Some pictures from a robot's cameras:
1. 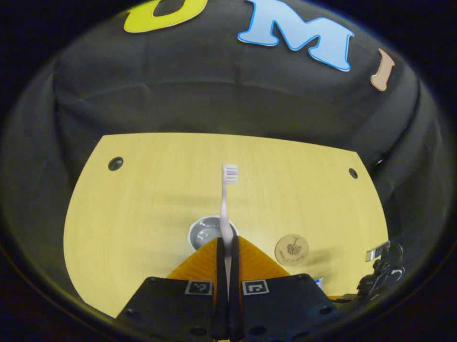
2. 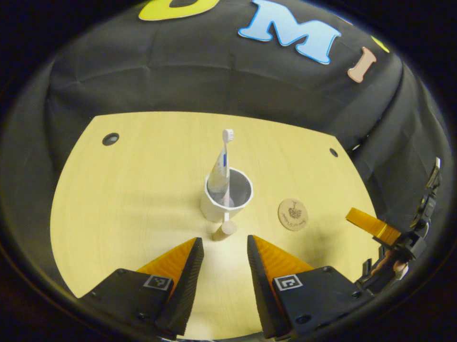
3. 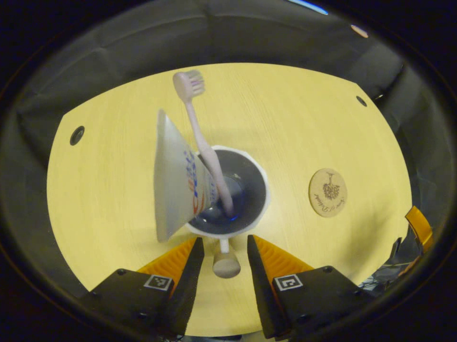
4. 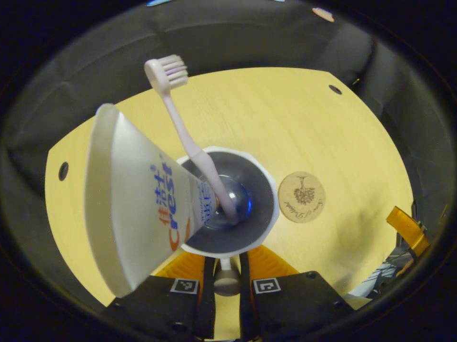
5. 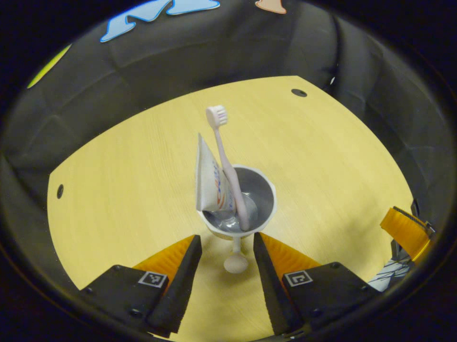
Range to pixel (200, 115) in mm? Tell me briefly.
Depth: 374 mm.
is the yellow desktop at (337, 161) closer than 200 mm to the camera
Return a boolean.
False
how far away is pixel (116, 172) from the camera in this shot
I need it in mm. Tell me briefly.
Roughly 301 mm.
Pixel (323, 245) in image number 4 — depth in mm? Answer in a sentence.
I'd say 205 mm.
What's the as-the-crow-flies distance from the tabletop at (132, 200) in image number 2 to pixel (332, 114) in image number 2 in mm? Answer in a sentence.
I get 931 mm.
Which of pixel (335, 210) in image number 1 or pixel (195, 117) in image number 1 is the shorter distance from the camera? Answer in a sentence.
Pixel (335, 210) in image number 1 is in front.
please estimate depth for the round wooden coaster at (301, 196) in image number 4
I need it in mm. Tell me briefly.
Roughly 233 mm.
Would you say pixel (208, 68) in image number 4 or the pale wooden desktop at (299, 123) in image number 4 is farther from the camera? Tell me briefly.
Pixel (208, 68) in image number 4.
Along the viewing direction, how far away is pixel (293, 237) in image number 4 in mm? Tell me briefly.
Roughly 211 mm from the viewpoint.
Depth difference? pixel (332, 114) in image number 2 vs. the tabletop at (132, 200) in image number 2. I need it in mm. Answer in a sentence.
Pixel (332, 114) in image number 2 sits 333 mm further back.
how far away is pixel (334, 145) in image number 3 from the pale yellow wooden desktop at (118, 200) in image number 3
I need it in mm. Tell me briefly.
Close to 424 mm.
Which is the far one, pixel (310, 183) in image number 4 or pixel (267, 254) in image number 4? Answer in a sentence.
Pixel (310, 183) in image number 4 is further.
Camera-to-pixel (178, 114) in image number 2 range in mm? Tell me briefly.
Roughly 502 mm from the viewpoint.
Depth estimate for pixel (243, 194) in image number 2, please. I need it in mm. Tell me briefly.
Roughly 262 mm.
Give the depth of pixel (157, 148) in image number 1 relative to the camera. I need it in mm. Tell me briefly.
About 471 mm.
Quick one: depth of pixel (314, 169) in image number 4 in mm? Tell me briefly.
253 mm.
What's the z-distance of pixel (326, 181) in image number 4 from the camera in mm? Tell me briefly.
About 246 mm from the camera.
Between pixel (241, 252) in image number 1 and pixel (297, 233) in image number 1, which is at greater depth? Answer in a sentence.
Pixel (297, 233) in image number 1, it's more distant.
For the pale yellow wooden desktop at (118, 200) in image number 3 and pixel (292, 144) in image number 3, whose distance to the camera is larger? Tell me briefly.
Looks like pixel (292, 144) in image number 3.
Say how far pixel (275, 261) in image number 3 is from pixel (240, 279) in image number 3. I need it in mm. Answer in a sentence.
My estimate is 138 mm.
